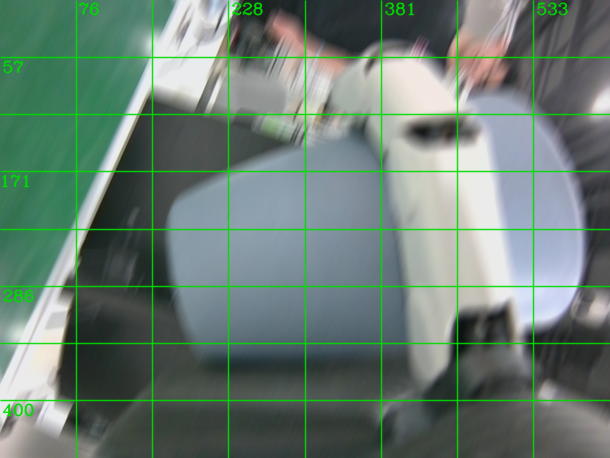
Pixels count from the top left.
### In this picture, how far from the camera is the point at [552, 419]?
6.1 cm.

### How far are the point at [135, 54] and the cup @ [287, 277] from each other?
22.8 cm.

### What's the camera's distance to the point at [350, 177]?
10.8 cm.

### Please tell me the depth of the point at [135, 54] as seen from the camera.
27.2 cm.

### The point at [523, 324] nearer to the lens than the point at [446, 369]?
No.

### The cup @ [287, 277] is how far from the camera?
10.6 cm.

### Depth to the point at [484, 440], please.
6.1 cm.

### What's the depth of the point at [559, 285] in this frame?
11.5 cm.

